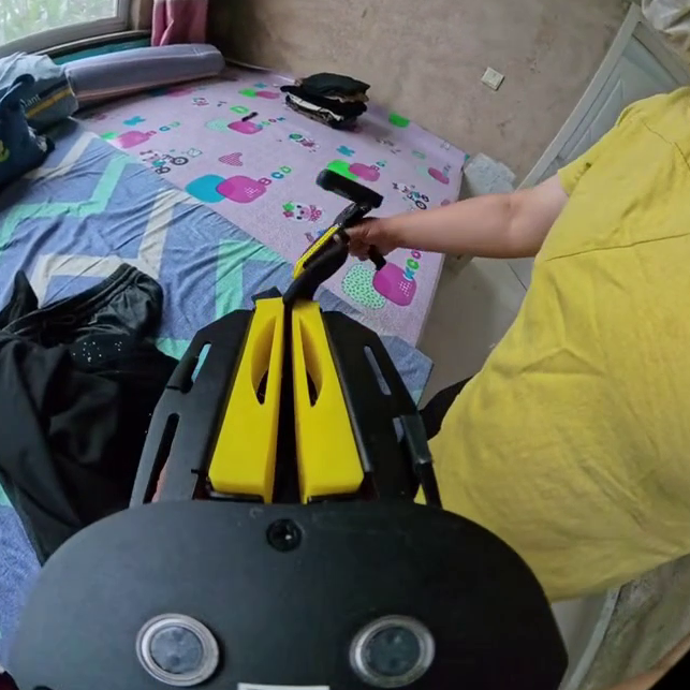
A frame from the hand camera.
Input: What distance is there between the point at (72, 372) and the point at (132, 379)?
Options: 1.8 in | 3.7 in
Output: 3.7 in
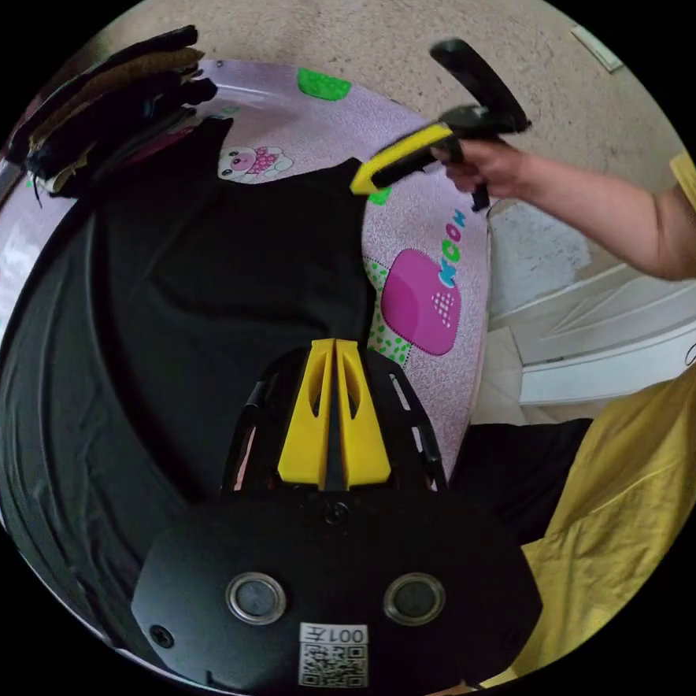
Input: What distance is there between the point at (274, 279) and the point at (293, 242)?
Options: 8.5 in | 5.7 in | 3.8 in | 2.5 in
Output: 2.5 in
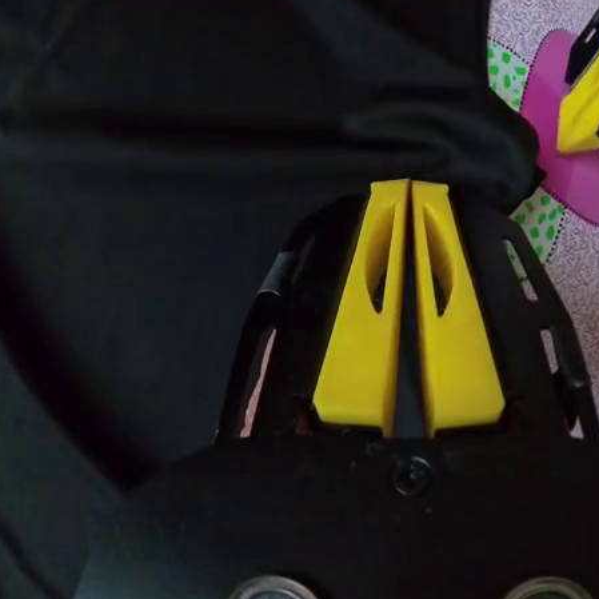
Input: What distance is there between the point at (152, 207) and the point at (292, 123)?
Options: 16.5 in | 3.4 in | 36.4 in | 7.5 in
Output: 3.4 in
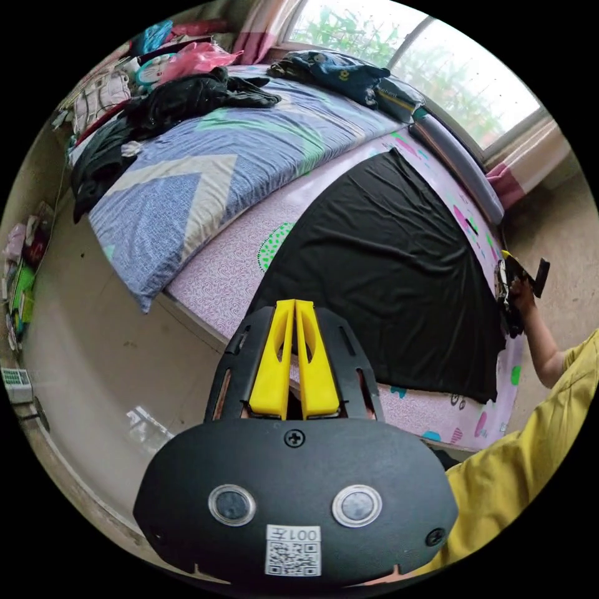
Input: What distance is there between the point at (233, 240) and the point at (180, 185)?
Options: 22.0 in | 6.6 in | 12.1 in | 40.2 in
Output: 6.6 in
